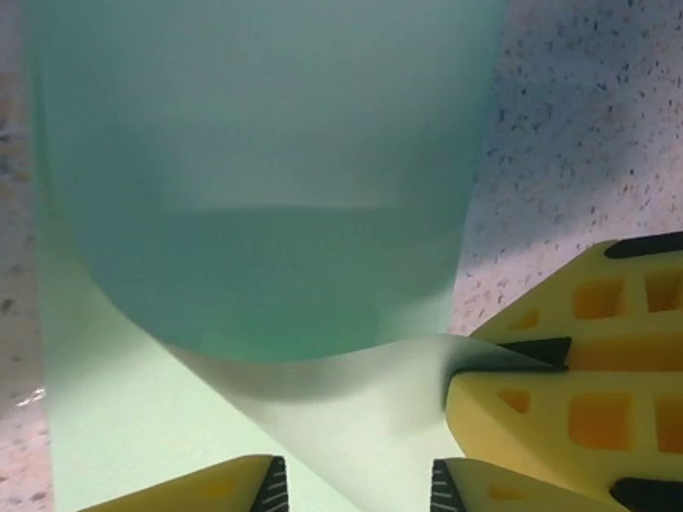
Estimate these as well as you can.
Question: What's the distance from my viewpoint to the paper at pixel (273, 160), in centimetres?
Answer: 11.5 centimetres

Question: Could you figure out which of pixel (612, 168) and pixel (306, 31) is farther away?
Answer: pixel (612, 168)

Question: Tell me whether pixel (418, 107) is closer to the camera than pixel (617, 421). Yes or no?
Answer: no

